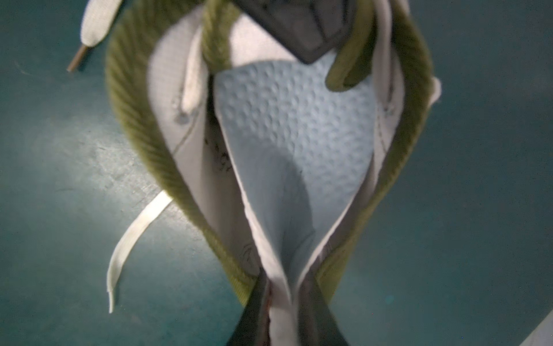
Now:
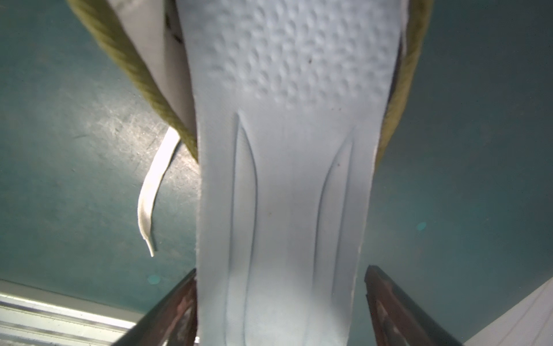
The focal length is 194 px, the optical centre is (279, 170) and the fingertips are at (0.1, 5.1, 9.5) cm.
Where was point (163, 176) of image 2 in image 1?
[142, 234]
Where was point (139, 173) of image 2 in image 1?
[118, 230]
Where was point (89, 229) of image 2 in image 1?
[41, 286]
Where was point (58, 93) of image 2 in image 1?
[56, 149]
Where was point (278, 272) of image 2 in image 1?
out of view
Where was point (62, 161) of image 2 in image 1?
[37, 211]
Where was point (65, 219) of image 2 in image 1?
[16, 274]
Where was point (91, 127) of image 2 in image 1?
[80, 181]
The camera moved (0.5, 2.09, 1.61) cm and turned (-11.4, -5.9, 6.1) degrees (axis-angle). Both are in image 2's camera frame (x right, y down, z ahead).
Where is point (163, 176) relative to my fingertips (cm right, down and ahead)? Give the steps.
In image 1: (142, 234)
Lens distortion: small, but non-square pixels can throw off triangulation
Depth by eye ~ 15.0 cm
Right of the camera = (x - centre x) * depth / focal length = (163 - 279) * 15.0 / 194 = -9.0 cm
Down from the camera = (y - centre y) * depth / focal length = (176 - 170) * 15.0 / 194 = 0.5 cm
Offset = (right, down, depth) - fingertips = (-9.0, 0.5, 15.0) - (0.1, 5.1, 9.5) = (-9.1, -4.6, 5.5) cm
Between the fingers? no
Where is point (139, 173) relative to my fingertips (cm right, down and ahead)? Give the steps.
In image 1: (118, 230)
Lens distortion: small, but non-square pixels can throw off triangulation
Depth by eye ~ 14.7 cm
Right of the camera = (x - centre x) * depth / focal length = (139 - 279) * 14.7 / 194 = -10.6 cm
Down from the camera = (y - centre y) * depth / focal length = (173 - 170) * 14.7 / 194 = 0.2 cm
Offset = (right, down, depth) - fingertips = (-10.6, 0.2, 14.7) - (0.1, 5.1, 9.5) = (-10.7, -4.9, 5.2) cm
Between the fingers? no
